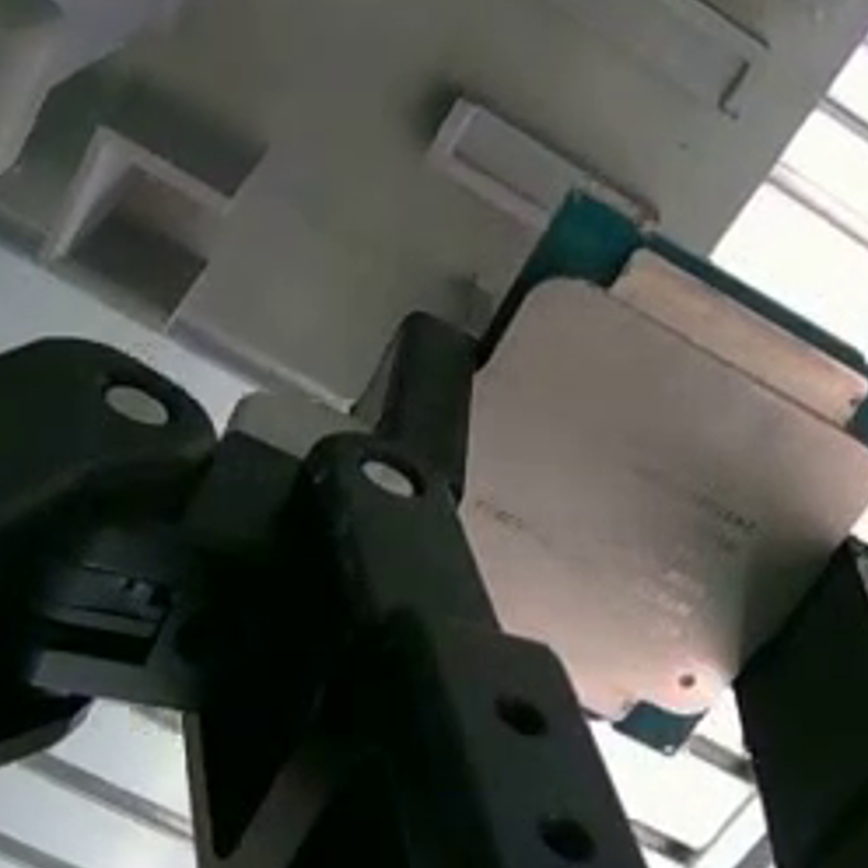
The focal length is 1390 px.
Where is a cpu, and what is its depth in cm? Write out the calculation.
Position in the image: (663, 446)
Endpoints: (473, 382), (809, 583)
Apparent size = √((809 - 473)² + (583 - 382)²) = 392 px
Physical size ≈ 4.2 cm
Depth = focal length × physical size / apparent size = 1390 × 4.2 / 392 = 14.9 cm
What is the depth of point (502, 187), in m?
0.33
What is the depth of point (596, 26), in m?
0.32
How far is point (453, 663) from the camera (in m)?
0.09
